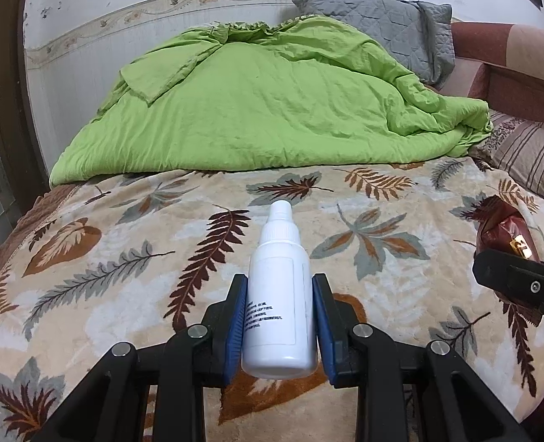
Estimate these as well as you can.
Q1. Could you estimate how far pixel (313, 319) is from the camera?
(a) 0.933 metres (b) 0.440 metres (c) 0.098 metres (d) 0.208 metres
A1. c

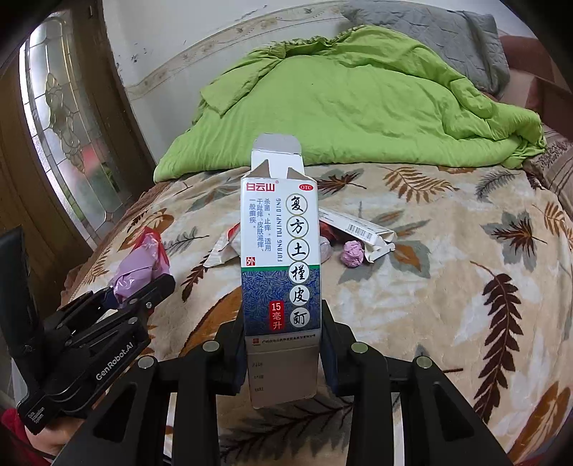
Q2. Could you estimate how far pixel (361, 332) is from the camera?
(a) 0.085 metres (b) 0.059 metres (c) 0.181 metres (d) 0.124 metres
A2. c

